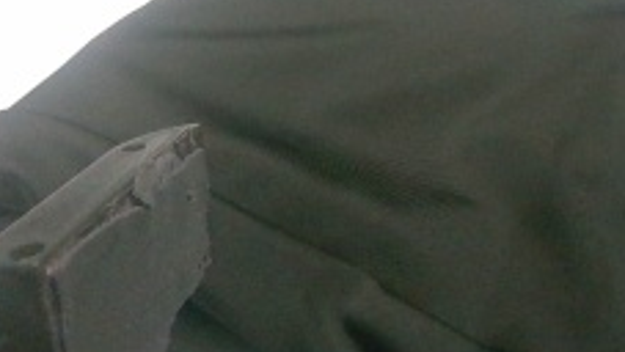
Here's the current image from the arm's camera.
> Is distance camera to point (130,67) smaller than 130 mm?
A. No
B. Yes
A
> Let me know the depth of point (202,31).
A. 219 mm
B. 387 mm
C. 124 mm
A
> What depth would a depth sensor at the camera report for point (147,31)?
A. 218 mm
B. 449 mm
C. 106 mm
A
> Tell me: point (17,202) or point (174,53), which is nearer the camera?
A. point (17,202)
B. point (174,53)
A
